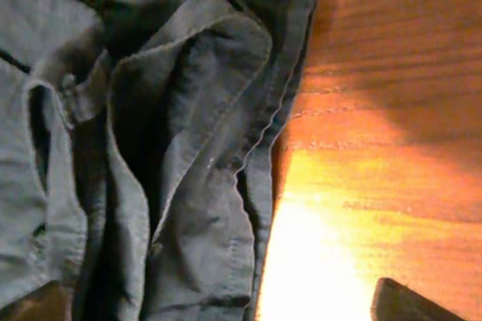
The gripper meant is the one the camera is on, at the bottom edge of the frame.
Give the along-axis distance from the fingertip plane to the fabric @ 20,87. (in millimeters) Approx. 164 mm.
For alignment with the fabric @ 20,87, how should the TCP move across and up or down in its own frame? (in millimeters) Left 138 mm; up 37 mm.
